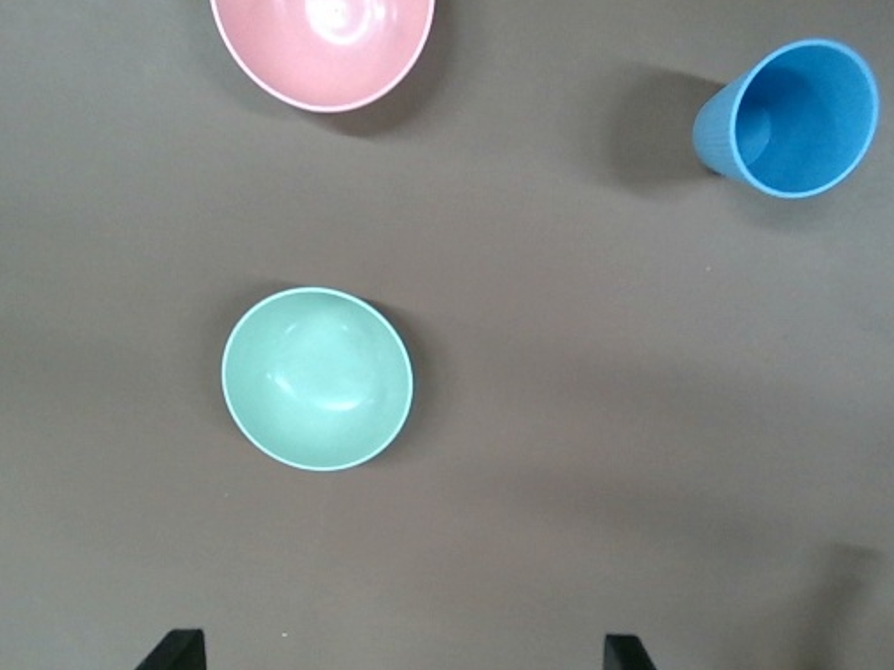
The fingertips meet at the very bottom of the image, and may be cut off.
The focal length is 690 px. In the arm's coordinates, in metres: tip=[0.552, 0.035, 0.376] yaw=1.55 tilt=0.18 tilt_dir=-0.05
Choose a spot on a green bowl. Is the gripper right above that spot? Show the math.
Green bowl: at (316, 372)
Going straight down, the gripper lands at: (438, 332)
Error right in the image ≈ -0.095 m
Error up in the image ≈ -0.030 m
Image right, in the arm's axes = (cos(yaw), sin(yaw)) = (cos(1.55), sin(1.55)) = (0.021, 1.000)
Image up, in the arm's axes = (-sin(yaw), cos(yaw)) = (-1.000, 0.021)
Move = error right × image right + error up × image up = -0.095 × (0.021, 1.000) + (-0.030) × (-1.000, 0.021) = (0.028, -0.096) m
New position = tip + move = (0.552, 0.035) + (0.028, -0.096) = (0.580, -0.061) m
Length of the move = √(0.028² + (-0.096)²) = 0.100 m
Lined up (within 0.02 m)? 0.100 ≥ 0.02, so no
